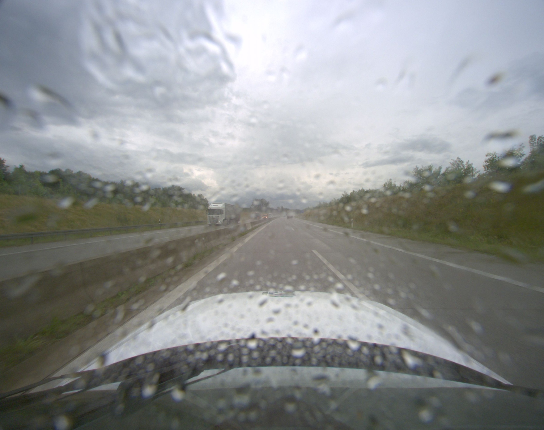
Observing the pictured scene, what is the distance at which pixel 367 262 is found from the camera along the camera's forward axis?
6.20 metres

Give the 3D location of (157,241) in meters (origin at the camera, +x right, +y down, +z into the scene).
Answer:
(-3.43, 0.80, 5.93)

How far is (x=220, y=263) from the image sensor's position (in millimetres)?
6464

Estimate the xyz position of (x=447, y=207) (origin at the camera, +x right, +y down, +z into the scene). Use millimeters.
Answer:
(14658, -503, 17405)

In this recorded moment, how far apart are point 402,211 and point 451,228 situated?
9980mm

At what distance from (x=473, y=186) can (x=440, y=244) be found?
12.2 metres

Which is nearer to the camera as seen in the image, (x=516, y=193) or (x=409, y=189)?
(x=516, y=193)

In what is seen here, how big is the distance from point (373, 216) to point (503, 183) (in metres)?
13.7

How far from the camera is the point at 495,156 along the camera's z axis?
18.9m

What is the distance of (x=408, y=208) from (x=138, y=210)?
39431mm

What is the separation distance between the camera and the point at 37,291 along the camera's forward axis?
2.68 meters

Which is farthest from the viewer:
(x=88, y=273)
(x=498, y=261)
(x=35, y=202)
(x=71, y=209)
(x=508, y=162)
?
(x=71, y=209)

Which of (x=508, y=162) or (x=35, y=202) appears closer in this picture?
(x=508, y=162)

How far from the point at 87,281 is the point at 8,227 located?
20.7 m

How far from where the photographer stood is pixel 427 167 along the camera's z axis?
85.8 ft

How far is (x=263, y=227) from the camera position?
24.9 metres

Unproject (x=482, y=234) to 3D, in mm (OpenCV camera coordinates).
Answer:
(12203, 1182, 12027)

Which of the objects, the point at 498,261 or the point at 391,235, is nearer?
the point at 498,261

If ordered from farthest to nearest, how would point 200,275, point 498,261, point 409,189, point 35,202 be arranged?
point 409,189 → point 35,202 → point 498,261 → point 200,275

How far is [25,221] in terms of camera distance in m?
16.8

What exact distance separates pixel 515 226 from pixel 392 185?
97.9 ft

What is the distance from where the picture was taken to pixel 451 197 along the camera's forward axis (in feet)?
61.4

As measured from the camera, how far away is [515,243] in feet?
30.6
